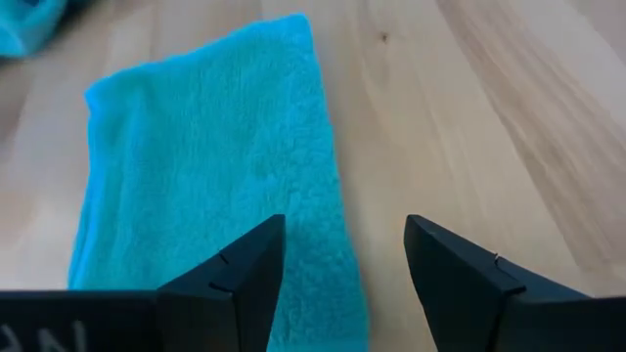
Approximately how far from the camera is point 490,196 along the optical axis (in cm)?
11.7

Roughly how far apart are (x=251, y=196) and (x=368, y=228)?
2.10 inches

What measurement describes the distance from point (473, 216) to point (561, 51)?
80mm

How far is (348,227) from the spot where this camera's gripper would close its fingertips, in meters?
0.022

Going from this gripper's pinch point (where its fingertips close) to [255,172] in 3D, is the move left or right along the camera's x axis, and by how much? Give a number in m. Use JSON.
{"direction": "left", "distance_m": 0.038}

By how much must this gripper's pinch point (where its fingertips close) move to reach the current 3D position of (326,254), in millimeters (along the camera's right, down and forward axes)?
(-6, 10, 14)

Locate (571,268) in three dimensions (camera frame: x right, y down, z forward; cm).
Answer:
(8.2, 2.9, 10.0)

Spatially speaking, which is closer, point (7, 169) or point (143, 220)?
point (143, 220)

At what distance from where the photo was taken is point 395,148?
0.451 feet

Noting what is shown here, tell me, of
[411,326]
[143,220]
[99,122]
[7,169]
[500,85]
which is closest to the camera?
[411,326]

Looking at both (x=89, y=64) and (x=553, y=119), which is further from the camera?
(x=89, y=64)

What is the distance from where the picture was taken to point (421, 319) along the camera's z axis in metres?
0.109

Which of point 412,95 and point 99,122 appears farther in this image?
point 99,122

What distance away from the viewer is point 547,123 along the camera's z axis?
120mm

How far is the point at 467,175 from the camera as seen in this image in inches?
4.83

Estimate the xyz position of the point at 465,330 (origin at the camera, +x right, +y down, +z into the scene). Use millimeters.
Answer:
(33, 33, 69)

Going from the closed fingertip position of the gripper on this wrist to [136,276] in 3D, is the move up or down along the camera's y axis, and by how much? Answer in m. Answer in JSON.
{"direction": "down", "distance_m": 0.025}

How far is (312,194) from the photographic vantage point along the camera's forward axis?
133 millimetres

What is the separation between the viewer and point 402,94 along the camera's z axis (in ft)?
0.481

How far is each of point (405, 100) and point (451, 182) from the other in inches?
1.76

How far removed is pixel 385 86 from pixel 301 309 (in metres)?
0.106

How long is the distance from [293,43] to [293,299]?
126 millimetres

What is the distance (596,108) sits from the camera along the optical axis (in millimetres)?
116

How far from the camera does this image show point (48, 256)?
0.623ft

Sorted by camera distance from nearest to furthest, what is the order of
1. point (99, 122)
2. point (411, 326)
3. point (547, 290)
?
point (547, 290) → point (411, 326) → point (99, 122)

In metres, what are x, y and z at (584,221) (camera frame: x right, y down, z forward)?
(0.089, 0.014, 0.104)

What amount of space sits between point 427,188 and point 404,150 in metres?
0.020
